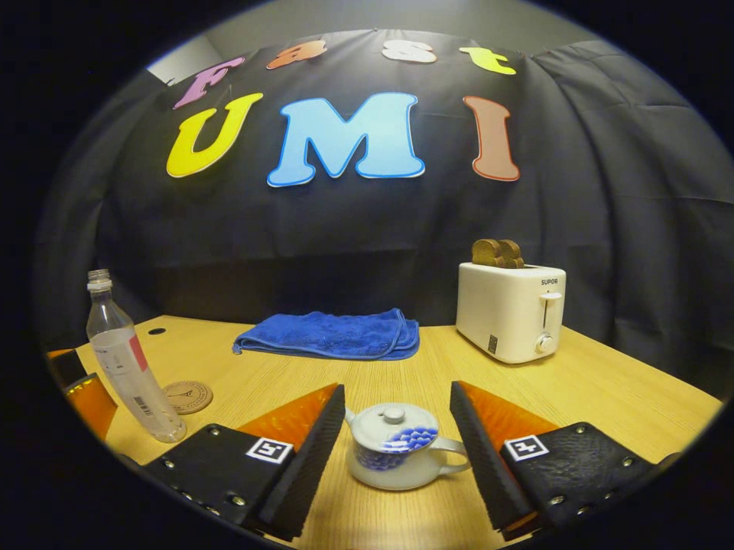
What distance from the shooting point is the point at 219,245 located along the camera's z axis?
0.513m

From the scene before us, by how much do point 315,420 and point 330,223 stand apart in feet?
1.507

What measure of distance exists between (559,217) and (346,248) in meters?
0.569

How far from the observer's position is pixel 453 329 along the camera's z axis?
1.685 feet

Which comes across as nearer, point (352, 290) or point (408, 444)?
point (408, 444)

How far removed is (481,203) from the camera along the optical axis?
1.667 feet

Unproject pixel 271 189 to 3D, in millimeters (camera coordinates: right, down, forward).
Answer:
(-220, -219, 492)

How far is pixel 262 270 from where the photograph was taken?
1.735 feet

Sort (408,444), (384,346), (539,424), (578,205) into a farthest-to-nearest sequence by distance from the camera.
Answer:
1. (578,205)
2. (384,346)
3. (408,444)
4. (539,424)

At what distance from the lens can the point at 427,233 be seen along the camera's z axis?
1.680ft

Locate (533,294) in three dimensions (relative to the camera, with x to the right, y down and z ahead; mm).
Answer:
(229, 30, 280)

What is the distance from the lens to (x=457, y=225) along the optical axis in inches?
20.22

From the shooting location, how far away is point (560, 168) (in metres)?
0.467

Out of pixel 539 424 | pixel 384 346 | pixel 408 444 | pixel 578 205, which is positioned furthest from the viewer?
pixel 578 205

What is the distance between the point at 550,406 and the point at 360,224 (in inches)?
19.48

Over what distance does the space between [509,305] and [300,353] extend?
0.356m

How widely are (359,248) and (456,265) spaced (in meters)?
0.222

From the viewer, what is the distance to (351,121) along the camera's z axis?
47.3 cm

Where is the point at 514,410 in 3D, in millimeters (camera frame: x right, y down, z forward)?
(73, 79, 88)

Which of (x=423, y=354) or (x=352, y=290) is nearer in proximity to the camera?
(x=423, y=354)

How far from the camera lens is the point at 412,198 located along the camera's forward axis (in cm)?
50.0

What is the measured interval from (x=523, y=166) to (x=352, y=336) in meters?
0.644

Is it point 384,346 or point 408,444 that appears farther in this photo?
point 384,346
